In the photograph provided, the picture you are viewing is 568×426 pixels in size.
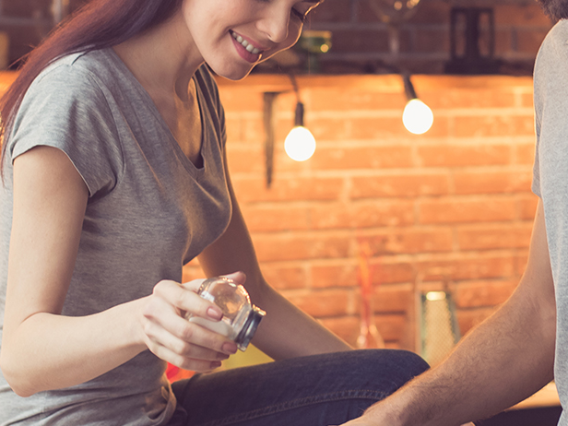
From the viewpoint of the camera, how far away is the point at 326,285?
3.61 metres

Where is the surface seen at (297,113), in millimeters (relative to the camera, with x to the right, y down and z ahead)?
(32, -232, 3163)

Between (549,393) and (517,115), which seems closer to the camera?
(549,393)

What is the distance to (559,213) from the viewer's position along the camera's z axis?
5.45 ft

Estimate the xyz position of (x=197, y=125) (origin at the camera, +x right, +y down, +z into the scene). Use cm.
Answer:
(-13, -13, 207)

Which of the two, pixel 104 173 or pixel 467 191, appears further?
pixel 467 191

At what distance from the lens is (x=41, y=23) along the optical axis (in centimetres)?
330

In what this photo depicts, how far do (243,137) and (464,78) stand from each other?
0.59m

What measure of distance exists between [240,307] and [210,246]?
0.78 m

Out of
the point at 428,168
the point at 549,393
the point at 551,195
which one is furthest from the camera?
the point at 428,168

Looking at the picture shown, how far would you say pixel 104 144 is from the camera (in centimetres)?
182

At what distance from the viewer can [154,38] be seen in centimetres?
200

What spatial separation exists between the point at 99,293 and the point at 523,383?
0.60 m

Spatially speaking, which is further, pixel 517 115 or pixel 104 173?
pixel 517 115

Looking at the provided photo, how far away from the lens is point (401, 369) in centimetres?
196

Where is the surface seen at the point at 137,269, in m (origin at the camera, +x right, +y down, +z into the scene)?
(-0.20, 0.08, 1.89)

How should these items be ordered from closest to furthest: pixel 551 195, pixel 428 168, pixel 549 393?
pixel 551 195, pixel 549 393, pixel 428 168

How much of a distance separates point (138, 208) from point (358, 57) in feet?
5.85

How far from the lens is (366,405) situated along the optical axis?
76.6 inches

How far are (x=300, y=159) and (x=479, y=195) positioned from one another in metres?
0.73

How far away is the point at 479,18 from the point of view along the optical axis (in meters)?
3.59

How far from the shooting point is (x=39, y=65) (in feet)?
6.31

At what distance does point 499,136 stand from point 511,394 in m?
2.00
